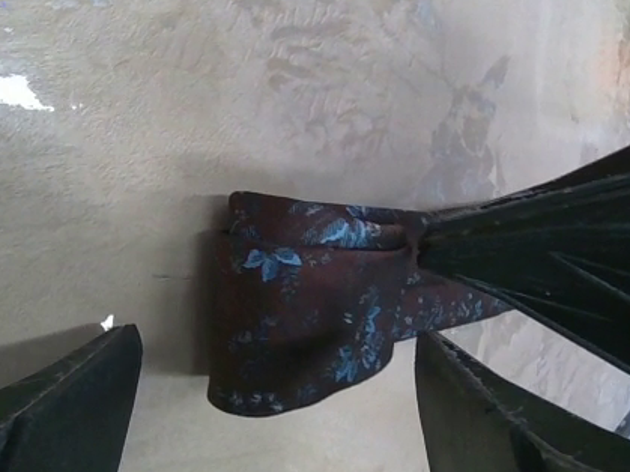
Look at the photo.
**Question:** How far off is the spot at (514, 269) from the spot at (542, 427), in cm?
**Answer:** 9.6 centimeters

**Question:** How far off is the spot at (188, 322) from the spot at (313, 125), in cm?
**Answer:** 8.1 centimeters

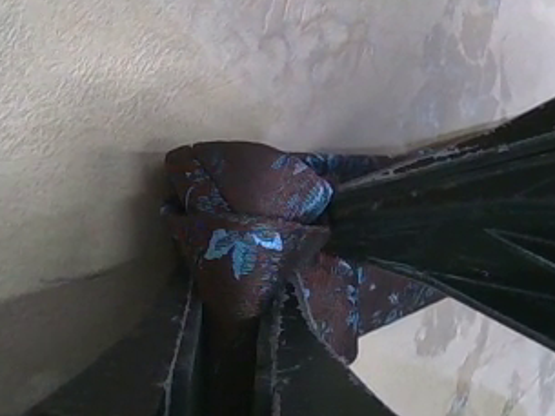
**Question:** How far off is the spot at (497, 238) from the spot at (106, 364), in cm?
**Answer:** 9.5 centimeters

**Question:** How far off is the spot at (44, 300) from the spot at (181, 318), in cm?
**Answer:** 3.6 centimeters

